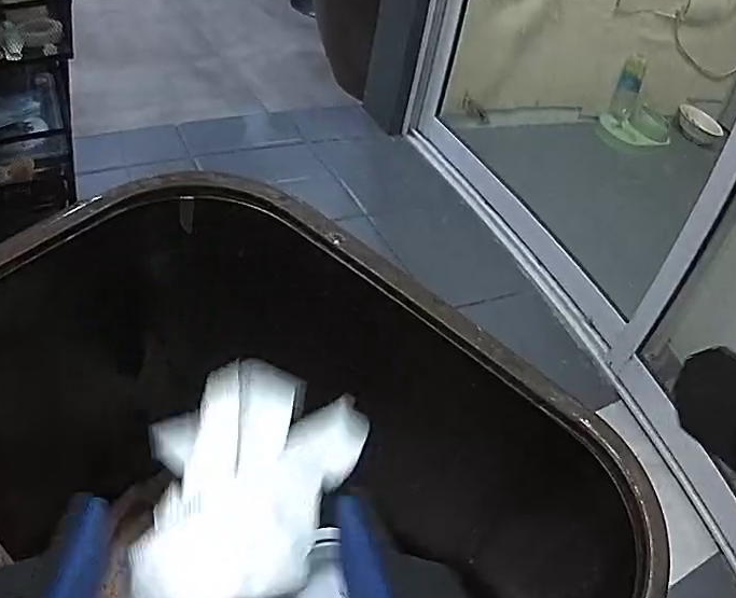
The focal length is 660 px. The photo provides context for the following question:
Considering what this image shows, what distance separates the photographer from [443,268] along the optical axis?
53.10 inches

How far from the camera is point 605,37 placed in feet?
5.640

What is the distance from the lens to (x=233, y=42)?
7.410ft

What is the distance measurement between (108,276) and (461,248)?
1148mm

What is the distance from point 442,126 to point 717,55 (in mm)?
1241

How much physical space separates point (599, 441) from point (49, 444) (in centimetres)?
28.1

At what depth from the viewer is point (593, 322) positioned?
4.211 feet

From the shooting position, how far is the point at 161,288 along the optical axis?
0.337 meters

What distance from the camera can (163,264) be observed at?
1.081ft

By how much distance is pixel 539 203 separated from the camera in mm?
1475

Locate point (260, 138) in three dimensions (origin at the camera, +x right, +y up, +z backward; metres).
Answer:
(-0.258, 0.401, -1.600)

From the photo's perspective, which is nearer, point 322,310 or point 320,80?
point 322,310

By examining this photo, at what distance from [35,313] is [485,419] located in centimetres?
21.2

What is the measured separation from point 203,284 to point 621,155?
171.7 centimetres

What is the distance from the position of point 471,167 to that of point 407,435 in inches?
51.25

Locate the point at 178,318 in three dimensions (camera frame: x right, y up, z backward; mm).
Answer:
(-105, -10, -357)

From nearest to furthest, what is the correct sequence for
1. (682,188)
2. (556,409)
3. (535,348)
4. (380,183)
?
(556,409), (535,348), (380,183), (682,188)

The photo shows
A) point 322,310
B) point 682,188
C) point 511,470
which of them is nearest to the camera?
point 511,470

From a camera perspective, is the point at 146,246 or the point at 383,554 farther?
the point at 146,246

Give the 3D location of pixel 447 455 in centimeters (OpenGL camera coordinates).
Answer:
(4.0, -7.4, -31.4)

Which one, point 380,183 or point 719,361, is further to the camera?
point 380,183

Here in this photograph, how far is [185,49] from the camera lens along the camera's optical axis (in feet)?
7.072

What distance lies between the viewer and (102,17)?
2.282 m
